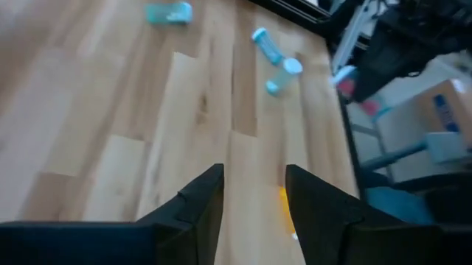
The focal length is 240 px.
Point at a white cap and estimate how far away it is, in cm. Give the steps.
Location: (292, 65)
Edge pixels: (283, 66), (302, 66)
Apparent size = 302 - 283 = 19 px
Real size ≈ 2.8 cm
Distance from the camera = focal length · real size / apparent size = 240 · 2.8 / 19 = 35.4 cm
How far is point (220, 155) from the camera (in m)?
0.293
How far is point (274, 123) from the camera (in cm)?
35.7
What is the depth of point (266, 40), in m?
0.409
